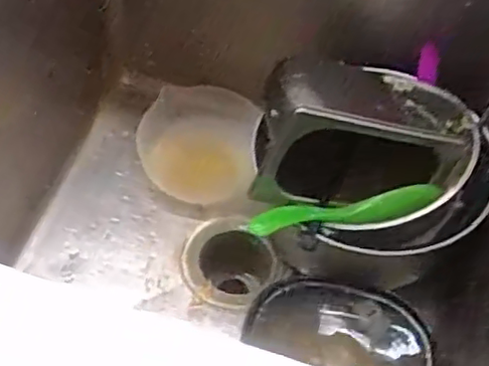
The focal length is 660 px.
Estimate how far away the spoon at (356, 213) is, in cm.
59.7
